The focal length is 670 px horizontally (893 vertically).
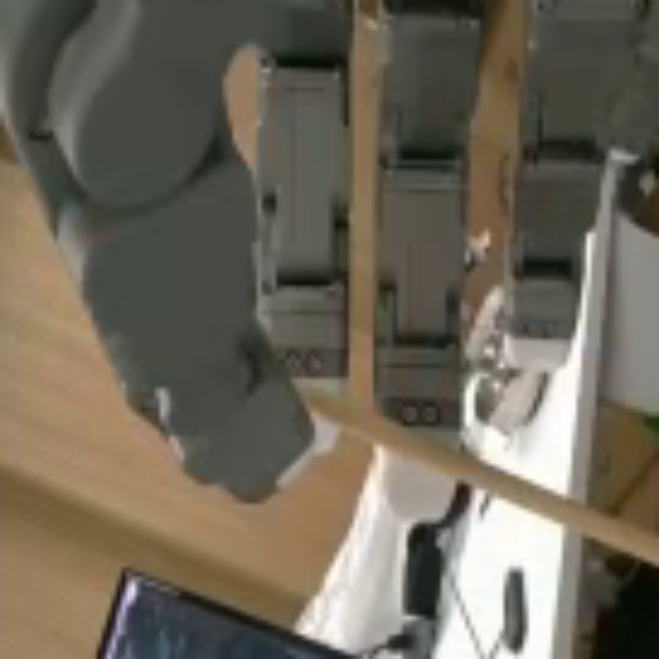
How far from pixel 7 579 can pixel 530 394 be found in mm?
2386

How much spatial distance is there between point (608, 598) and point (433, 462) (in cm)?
92.7

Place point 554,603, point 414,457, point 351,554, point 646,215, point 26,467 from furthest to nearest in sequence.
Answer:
point 26,467, point 646,215, point 351,554, point 554,603, point 414,457

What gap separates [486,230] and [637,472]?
63.68 inches

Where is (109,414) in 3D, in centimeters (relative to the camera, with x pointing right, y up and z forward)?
(-81.1, -24.2, 256.5)

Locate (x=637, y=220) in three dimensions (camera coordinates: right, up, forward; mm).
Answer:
(948, 256, 1973)

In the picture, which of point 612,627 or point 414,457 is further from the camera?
point 612,627

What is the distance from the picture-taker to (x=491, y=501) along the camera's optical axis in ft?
2.514

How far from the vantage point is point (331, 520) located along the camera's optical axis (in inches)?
98.39

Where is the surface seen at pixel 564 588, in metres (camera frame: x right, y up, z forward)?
(0.194, -0.161, 0.521)

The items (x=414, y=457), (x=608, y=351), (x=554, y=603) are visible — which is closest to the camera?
(x=414, y=457)

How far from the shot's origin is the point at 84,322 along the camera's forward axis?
8.765 feet

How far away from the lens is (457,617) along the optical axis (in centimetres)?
77.4

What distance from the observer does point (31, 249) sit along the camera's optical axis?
2752 millimetres

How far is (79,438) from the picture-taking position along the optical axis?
8.298ft

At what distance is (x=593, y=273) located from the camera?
64.5 centimetres

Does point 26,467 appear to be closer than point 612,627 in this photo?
No

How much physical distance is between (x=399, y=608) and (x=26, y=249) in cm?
226.8

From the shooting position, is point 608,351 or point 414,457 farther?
point 608,351

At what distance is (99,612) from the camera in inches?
98.76

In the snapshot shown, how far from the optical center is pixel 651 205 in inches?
76.42

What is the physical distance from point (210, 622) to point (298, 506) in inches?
66.24

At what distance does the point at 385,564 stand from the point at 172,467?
1710 mm
